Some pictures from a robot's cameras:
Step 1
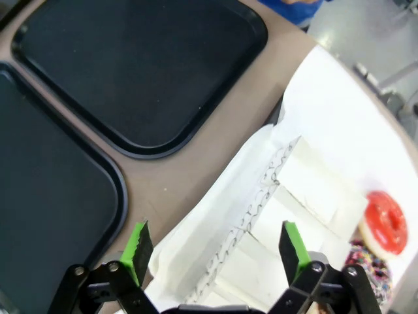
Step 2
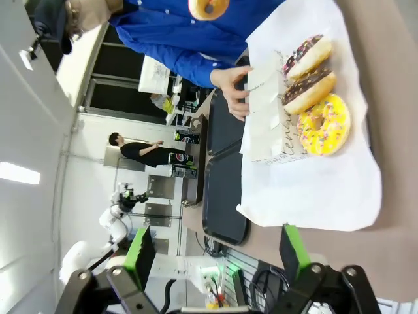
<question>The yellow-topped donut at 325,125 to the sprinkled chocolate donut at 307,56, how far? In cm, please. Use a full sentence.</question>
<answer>The 3D distance between the yellow-topped donut at 325,125 and the sprinkled chocolate donut at 307,56 comes to 10.0 cm.</answer>
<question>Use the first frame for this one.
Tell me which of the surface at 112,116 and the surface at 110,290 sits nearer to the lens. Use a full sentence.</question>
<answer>Of the surface at 112,116 and the surface at 110,290, nearest the camera position is the surface at 110,290.</answer>
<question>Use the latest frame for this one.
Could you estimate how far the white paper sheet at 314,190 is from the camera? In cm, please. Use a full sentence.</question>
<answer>The white paper sheet at 314,190 sits 31.7 cm from the camera.</answer>
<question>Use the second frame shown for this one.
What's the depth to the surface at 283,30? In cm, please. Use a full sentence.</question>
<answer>The camera is separated from the surface at 283,30 by 40.1 cm.</answer>
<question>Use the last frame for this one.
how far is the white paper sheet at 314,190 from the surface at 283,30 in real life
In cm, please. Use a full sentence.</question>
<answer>The white paper sheet at 314,190 lies at a distance from the surface at 283,30 of about 31.2 cm.</answer>
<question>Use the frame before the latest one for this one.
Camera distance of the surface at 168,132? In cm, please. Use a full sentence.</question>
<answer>The z-distance from the camera to the surface at 168,132 is 26.2 cm.</answer>
